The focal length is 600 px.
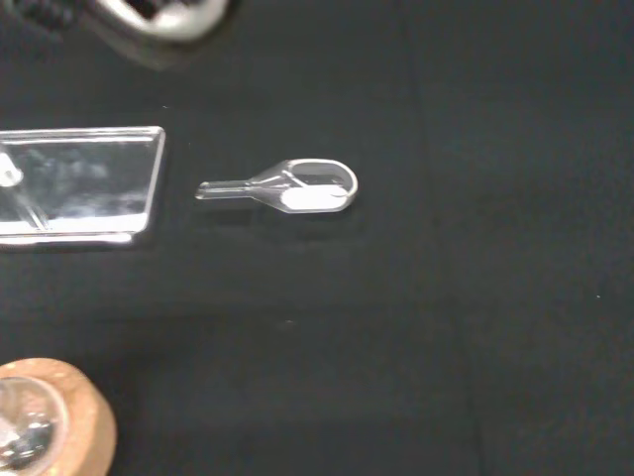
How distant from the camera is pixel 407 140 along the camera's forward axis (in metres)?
0.441

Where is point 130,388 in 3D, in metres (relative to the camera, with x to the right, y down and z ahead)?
(-0.106, 0.084, 0.341)

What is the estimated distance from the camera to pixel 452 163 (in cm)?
42.6

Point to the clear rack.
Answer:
(83, 182)

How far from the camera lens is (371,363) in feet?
1.120

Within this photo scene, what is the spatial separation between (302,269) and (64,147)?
8.34 inches

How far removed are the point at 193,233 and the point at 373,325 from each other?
135mm

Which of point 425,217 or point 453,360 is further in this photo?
point 425,217

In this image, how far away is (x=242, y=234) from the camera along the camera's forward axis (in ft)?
1.305

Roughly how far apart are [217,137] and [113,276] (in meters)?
0.133

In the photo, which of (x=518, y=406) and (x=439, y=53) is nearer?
(x=518, y=406)

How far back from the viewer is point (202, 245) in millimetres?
394

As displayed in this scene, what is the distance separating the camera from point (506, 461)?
31.0cm

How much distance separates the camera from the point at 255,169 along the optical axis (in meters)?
0.433

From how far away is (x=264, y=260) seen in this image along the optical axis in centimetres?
38.5

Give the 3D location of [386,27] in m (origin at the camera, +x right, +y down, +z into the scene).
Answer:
(0.057, -0.181, 0.521)

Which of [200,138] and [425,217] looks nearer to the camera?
[425,217]

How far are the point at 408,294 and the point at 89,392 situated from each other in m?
0.185
